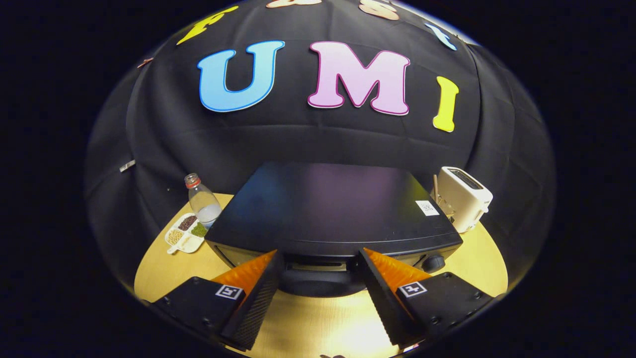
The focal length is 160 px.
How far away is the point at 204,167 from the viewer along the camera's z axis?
546mm

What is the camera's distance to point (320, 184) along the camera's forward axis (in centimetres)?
25.6

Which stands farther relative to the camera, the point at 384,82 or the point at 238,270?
the point at 384,82

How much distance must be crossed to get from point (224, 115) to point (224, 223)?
1.619 feet

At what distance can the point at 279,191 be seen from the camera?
23.4 cm

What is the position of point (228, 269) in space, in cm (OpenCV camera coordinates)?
(-21.6, 21.9, 27.9)

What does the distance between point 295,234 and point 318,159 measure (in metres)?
0.451

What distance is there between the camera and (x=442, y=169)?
0.459 meters

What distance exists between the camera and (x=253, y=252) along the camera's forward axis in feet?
0.463

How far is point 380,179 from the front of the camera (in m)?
0.277

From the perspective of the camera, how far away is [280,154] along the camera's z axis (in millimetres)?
558

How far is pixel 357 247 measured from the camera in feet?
0.491

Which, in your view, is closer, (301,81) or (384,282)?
(384,282)

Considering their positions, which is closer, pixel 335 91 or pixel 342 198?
pixel 342 198

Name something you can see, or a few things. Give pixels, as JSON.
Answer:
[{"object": "pale wooden counter", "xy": [477, 258]}]

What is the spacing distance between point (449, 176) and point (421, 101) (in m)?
0.344

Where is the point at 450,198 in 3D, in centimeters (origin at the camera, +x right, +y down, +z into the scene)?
(41.8, 4.9, 41.0)

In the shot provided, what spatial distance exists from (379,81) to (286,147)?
0.427 m
